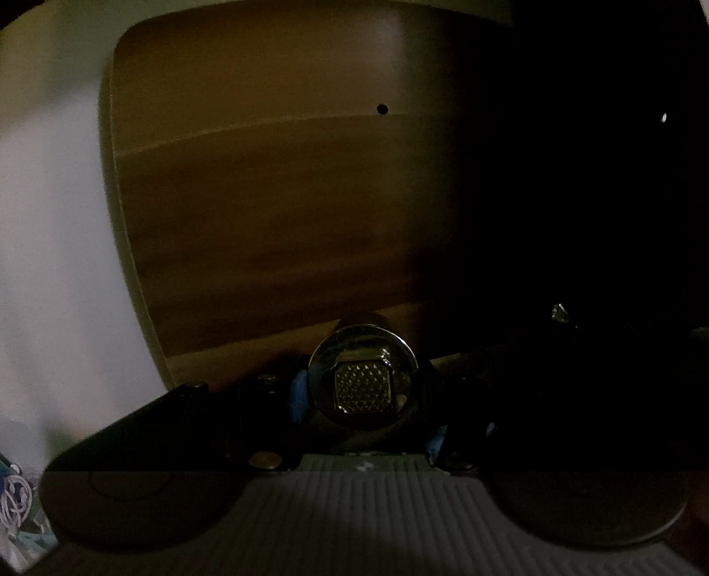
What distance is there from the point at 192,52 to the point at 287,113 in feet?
0.223

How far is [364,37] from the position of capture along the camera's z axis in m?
0.151

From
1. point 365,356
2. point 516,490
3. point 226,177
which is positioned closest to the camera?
point 516,490

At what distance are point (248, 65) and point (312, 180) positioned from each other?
0.076m

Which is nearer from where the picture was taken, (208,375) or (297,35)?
(297,35)

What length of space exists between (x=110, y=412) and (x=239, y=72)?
0.229 metres

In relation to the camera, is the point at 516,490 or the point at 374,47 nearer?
the point at 516,490

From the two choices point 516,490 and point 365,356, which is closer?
point 516,490

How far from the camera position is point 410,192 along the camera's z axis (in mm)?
188

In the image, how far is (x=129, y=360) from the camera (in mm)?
159

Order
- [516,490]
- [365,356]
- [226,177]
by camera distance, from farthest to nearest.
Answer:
[226,177] → [365,356] → [516,490]

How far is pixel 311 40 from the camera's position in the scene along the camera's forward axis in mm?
143

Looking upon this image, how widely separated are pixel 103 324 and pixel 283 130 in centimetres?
15.6

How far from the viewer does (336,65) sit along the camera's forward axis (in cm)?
15.2

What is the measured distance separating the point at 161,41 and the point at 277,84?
7.8cm

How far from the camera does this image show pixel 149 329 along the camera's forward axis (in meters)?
0.160

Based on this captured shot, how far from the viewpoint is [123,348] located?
0.513 feet

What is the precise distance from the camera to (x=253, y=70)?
139 millimetres

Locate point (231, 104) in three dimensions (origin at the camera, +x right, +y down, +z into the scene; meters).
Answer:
(-0.070, -0.096, 0.141)

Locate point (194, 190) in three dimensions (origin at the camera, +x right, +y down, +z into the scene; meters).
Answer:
(-0.089, -0.050, 0.148)

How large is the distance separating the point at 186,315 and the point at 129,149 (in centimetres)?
10.0

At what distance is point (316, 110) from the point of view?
0.515 feet

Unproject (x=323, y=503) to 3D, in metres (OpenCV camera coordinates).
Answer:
(-0.007, 0.038, 0.048)
